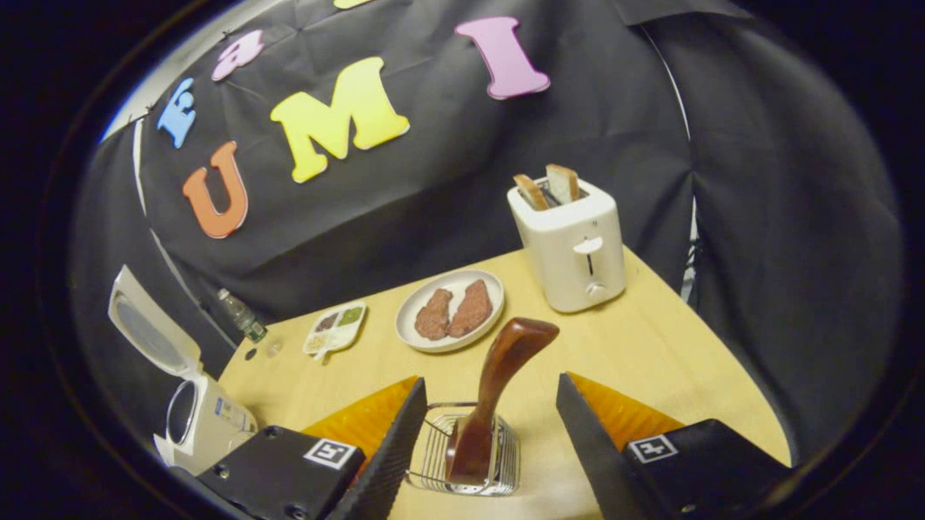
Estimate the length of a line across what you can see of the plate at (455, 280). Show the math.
Real size: about 20.0 cm
Edge pixels: (399, 338), (502, 286)
Size in the image = sqrt((502 - 399)^2 + (338 - 286)^2) = 115 px
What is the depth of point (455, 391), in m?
0.328
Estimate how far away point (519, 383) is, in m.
0.309
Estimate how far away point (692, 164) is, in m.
0.593
